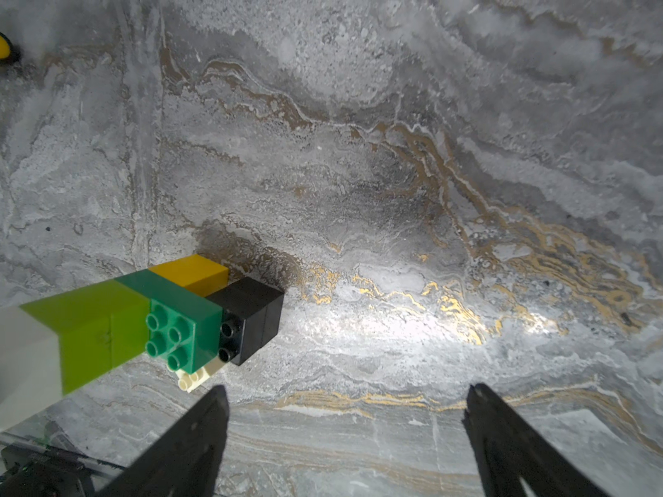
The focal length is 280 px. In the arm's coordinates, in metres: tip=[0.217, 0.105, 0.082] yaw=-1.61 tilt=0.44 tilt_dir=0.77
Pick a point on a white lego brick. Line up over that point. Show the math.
White lego brick: pixel (30, 356)
Spot straight below the gripper: (394, 314)
Gap right in the picture ≈ -0.125 m
Gap up in the picture ≈ 0.005 m (measured parallel to the ground, though from here the point appears below the landing spot)
Picture right, in the arm's axes = (cos(yaw), sin(yaw)) = (cos(-1.61), sin(-1.61)) = (-0.039, -0.999)
Picture up, in the arm's axes = (-sin(yaw), cos(yaw)) = (0.999, -0.039)
Move = gap right × picture right + gap up × picture up = -0.125 × (-0.039, -0.999) + 0.005 × (0.999, -0.039) = (0.010, 0.125) m
New position = tip + move = (0.217, 0.105) + (0.010, 0.125) = (0.227, 0.230) m
Distance to move = √(0.010² + 0.125²) = 0.125 m
Already lined up (within 0.02 m)? 0.125 ≥ 0.02, so no
